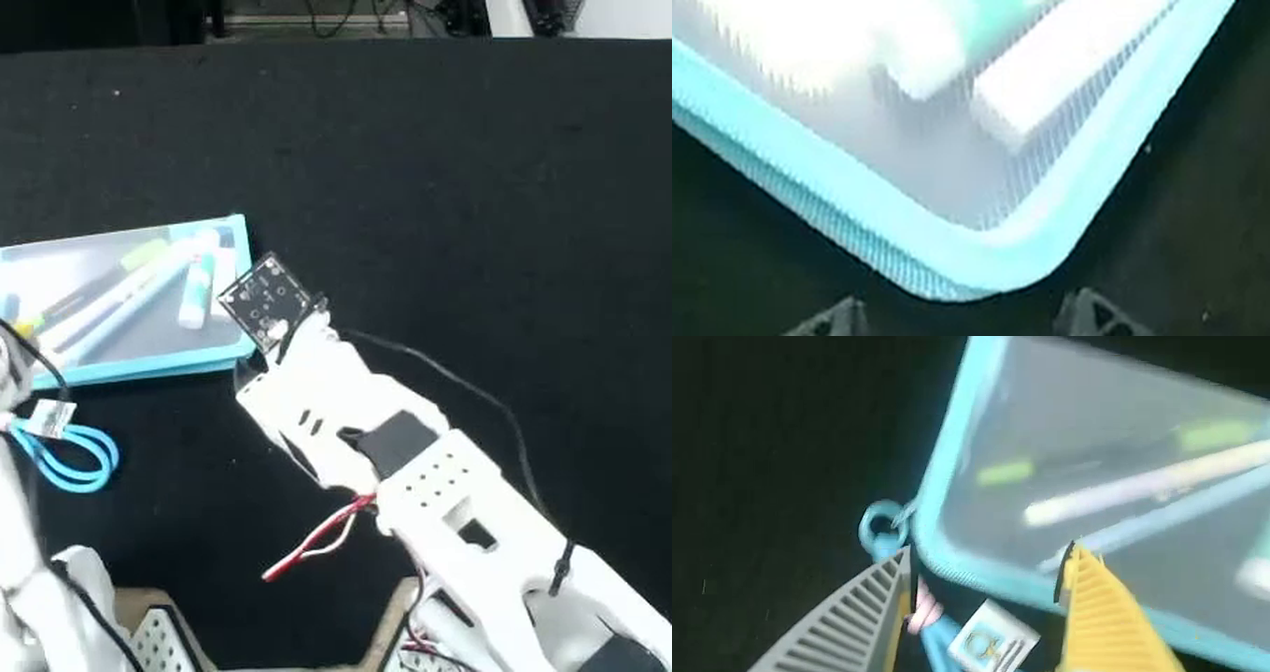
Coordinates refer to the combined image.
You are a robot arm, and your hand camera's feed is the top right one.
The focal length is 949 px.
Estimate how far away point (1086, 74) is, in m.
0.227
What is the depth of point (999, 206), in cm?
21.5
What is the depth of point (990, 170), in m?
0.218
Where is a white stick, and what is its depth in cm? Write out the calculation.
Position in the image: (1086, 36)
Opposite edges: (1058, 7), (1110, 62)
Size in the image = sqrt((1110 - 1058)^2 + (62 - 7)^2) = 76 px
Real size: about 1.9 cm
Depth = focal length * real size / size in the image = 949 * 1.9 / 76 = 23.7 cm
